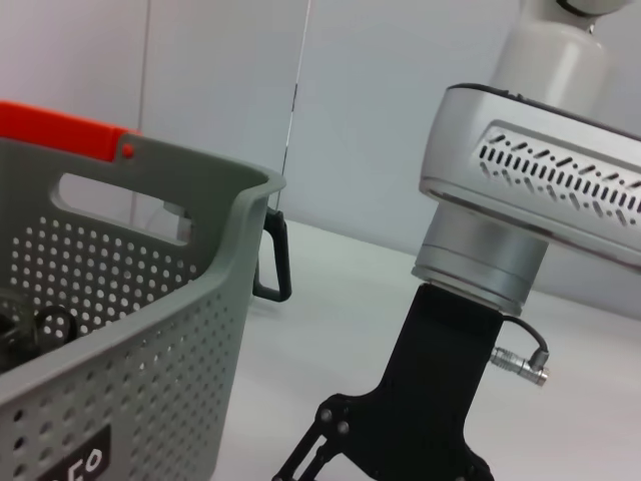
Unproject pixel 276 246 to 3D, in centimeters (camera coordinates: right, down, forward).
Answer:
(-3.6, 0.1, 59.4)

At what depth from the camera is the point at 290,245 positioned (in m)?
0.860

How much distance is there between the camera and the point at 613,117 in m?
0.797

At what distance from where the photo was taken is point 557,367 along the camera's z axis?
633 mm

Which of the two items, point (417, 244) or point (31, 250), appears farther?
point (417, 244)

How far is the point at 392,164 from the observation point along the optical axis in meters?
0.913

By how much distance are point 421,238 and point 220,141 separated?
341mm

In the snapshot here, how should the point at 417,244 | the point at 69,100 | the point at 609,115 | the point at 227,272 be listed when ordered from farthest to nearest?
the point at 417,244
the point at 609,115
the point at 69,100
the point at 227,272

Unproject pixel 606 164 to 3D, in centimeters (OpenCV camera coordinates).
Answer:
(11.2, -3.1, 23.5)

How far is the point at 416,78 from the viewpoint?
87.2 cm

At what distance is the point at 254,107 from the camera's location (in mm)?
824

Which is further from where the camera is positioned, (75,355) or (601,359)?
(601,359)

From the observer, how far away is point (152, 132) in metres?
0.638

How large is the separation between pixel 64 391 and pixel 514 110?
0.198 m

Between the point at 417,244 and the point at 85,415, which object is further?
the point at 417,244

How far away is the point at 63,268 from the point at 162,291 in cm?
8.1

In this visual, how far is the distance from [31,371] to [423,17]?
0.789 meters

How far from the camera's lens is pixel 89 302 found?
1.409 feet

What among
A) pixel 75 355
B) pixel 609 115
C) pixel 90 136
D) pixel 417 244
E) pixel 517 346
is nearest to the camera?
pixel 75 355

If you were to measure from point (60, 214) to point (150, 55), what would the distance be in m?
0.250

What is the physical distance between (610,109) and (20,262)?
0.716 meters

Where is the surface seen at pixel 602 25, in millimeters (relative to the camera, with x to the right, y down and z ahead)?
(365, -277, 778)

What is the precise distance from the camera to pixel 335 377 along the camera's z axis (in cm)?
52.9
